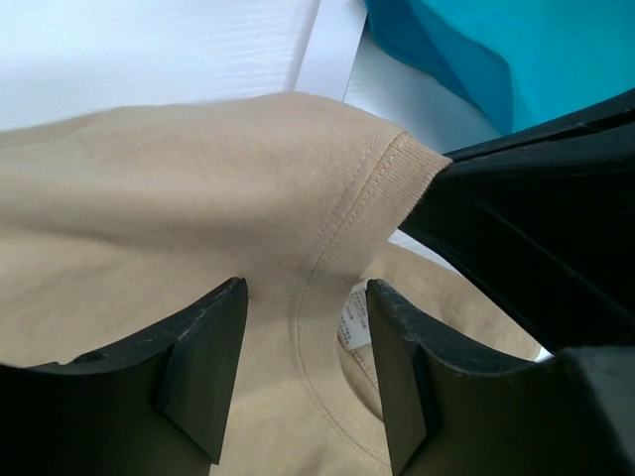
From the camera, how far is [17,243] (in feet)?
0.56

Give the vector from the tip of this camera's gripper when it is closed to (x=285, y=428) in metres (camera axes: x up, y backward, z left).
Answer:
(-0.076, -0.043, 0.012)

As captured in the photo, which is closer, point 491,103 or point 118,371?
point 118,371

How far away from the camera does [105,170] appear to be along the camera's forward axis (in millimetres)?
172

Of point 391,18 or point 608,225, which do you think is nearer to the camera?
point 608,225

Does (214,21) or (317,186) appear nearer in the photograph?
(317,186)

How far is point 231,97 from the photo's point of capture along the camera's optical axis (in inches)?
8.93

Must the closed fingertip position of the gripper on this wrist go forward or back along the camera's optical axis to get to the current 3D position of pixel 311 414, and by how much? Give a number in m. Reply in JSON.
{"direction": "forward", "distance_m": 0.045}

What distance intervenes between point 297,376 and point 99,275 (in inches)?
4.11

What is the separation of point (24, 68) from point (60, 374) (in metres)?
0.23

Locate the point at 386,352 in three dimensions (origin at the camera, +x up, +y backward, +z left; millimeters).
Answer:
(-32, -115, -20)

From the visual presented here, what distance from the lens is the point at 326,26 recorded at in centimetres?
22.5

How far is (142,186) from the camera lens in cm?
16.4

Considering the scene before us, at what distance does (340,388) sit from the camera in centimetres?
19.8

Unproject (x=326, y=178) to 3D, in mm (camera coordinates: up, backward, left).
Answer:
(22, -128, -2)

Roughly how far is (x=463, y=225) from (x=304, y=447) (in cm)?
14.3

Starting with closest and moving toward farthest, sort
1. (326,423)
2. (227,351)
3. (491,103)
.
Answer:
(227,351) < (326,423) < (491,103)

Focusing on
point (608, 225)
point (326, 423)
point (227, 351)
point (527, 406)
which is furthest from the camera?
point (326, 423)

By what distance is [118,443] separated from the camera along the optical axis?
6.2 cm

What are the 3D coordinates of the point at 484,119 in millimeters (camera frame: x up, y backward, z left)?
(84, -260, -111)

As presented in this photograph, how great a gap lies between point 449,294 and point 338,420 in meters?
0.10

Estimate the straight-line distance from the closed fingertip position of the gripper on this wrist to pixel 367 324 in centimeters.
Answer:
8.0

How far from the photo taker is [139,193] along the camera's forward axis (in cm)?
16.3

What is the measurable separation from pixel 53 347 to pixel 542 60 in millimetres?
329

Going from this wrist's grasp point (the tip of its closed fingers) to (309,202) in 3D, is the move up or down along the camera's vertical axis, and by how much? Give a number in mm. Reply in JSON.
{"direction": "up", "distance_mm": 30}

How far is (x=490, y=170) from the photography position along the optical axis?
10.2 cm

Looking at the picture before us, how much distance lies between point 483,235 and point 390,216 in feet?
0.10
